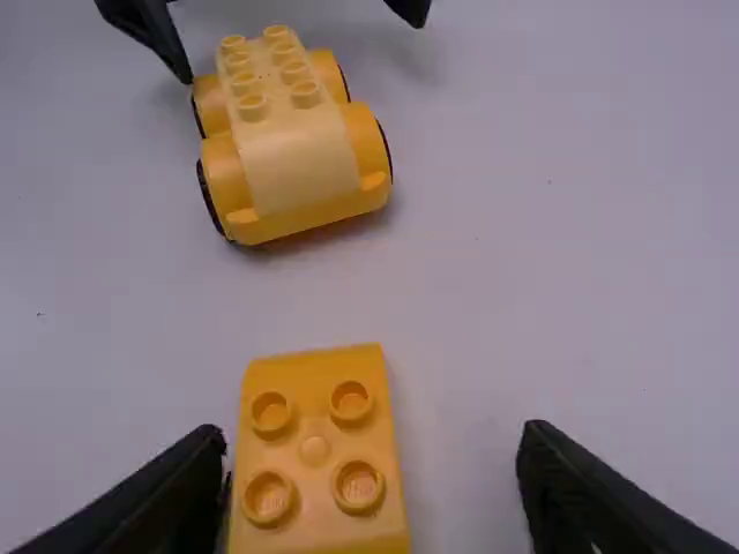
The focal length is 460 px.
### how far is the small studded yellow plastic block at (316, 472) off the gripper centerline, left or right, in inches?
The side offset from the fingertips to the small studded yellow plastic block at (316, 472) works out to 0.4 in to the left.

